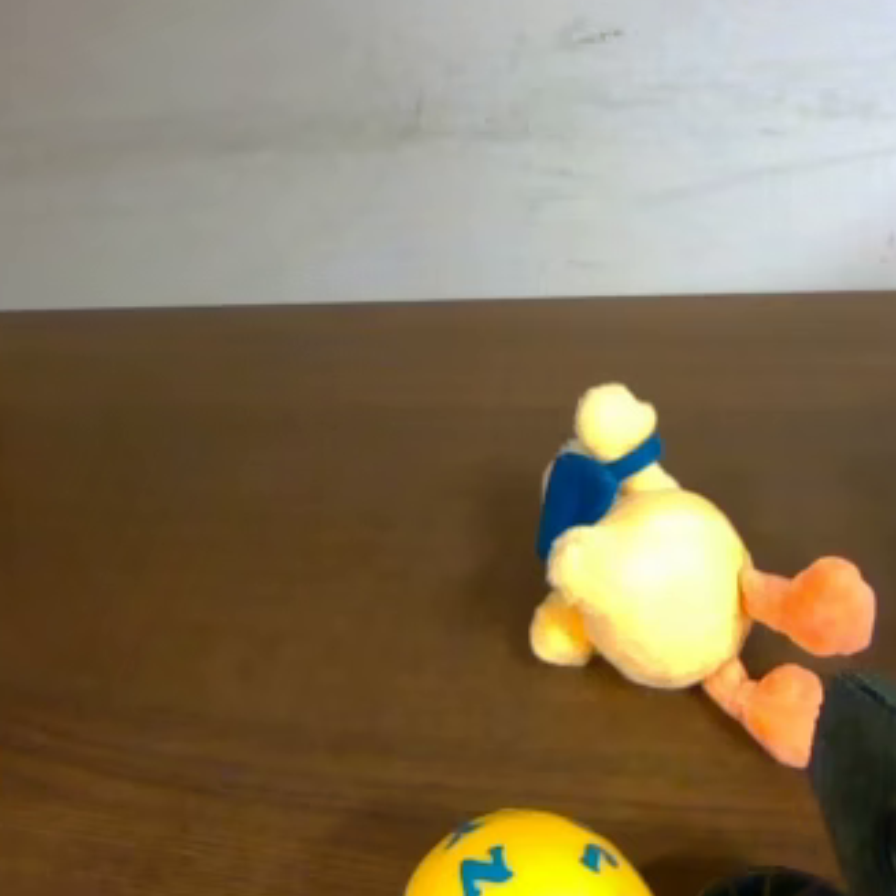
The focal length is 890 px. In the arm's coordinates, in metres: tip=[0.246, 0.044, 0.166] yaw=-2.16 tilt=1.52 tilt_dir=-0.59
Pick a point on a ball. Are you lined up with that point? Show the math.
Ball: at (521, 856)
Going straight down, the gripper lands: below the image
Error right in the image ~ 0.016 m
Error up in the image ~ 0.059 m
Image right, in the arm's axes = (cos(yaw), sin(yaw)) = (cos(-2.16), sin(-2.16)) = (-0.556, -0.831)
Image up, in the arm's axes = (-sin(yaw), cos(yaw)) = (0.831, -0.556)
Move = error right * image right + error up * image up = 0.016 * (-0.556, -0.831) + 0.059 * (0.831, -0.556) = (0.040, -0.046) m
Goal = tip + move = (0.246, 0.044) + (0.040, -0.046) = (0.286, -0.002) m
Length of the move = sqrt(0.040**2 + (-0.046)**2) = 0.061 m
Lined up (within 0.02 m)? 0.061 >= 0.02, so no
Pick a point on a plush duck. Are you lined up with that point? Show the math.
Plush duck: at (656, 601)
Going straight down, the gripper lands: below the image
Error right in the image ~ 0.070 m
Error up in the image ~ 0.156 m
Image right, in the arm's axes = (cos(yaw), sin(yaw)) = (cos(-2.16), sin(-2.16)) = (-0.556, -0.831)
Image up, in the arm's axes = (-sin(yaw), cos(yaw)) = (0.831, -0.556)
Move = error right * image right + error up * image up = 0.070 * (-0.556, -0.831) + 0.156 * (0.831, -0.556) = (0.091, -0.145) m
Goal = tip + move = (0.246, 0.044) + (0.091, -0.145) = (0.337, -0.101) m
Length of the move = sqrt(0.091**2 + (-0.145)**2) = 0.171 m
Lined up (within 0.02 m)? 0.171 >= 0.02, so no
